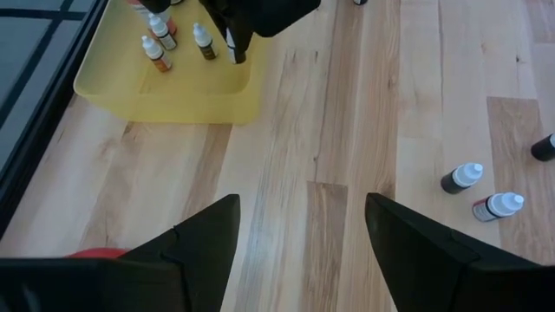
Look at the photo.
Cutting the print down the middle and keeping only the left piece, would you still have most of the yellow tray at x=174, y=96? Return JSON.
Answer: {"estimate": "yes"}
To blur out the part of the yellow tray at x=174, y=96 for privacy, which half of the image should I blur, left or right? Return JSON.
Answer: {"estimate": "left"}
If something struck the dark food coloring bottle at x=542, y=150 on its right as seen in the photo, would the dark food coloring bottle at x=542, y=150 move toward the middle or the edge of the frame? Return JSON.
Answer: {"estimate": "the middle"}
